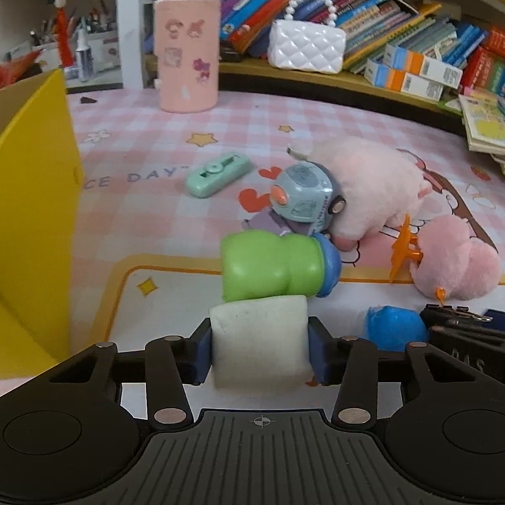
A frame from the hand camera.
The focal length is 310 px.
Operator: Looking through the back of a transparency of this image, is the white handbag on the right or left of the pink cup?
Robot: left
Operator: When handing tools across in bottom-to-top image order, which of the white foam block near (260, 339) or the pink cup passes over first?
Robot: the white foam block
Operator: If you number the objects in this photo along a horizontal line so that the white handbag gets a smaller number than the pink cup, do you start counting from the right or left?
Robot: right
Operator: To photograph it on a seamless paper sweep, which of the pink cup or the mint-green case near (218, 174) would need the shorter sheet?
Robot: the mint-green case
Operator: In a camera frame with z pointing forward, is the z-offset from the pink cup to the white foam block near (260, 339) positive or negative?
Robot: negative
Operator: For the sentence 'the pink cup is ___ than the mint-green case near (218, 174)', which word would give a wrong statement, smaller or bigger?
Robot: smaller
